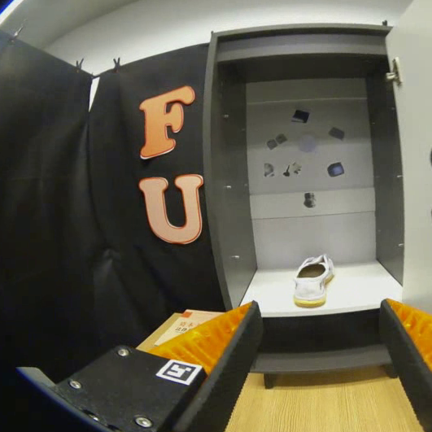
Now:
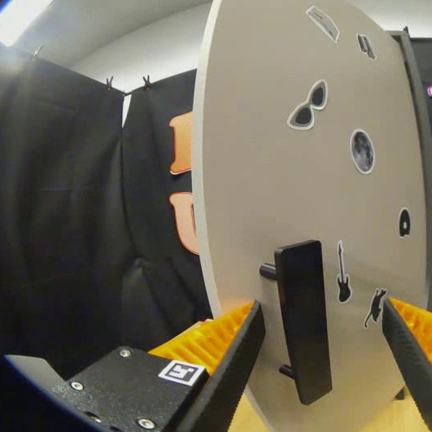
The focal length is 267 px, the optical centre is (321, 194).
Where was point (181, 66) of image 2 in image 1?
[155, 48]
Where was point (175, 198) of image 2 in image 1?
[145, 184]
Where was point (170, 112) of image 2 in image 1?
[140, 95]
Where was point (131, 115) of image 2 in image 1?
[98, 99]
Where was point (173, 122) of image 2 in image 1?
[144, 105]
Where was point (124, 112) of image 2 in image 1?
[91, 95]
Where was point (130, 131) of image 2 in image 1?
[98, 115]
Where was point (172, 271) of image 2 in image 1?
[142, 261]
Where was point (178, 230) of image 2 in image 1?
[148, 218]
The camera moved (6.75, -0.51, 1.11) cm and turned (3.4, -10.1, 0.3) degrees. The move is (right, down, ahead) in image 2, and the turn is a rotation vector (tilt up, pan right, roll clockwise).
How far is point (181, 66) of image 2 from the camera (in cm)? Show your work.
Match in image 1: (155, 48)
Lens distortion: too large to triangulate
Depth by eye ≈ 114.6 cm
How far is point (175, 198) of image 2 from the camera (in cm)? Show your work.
Match in image 1: (145, 184)
Lens distortion: too large to triangulate
Depth by eye ≈ 96.5 cm
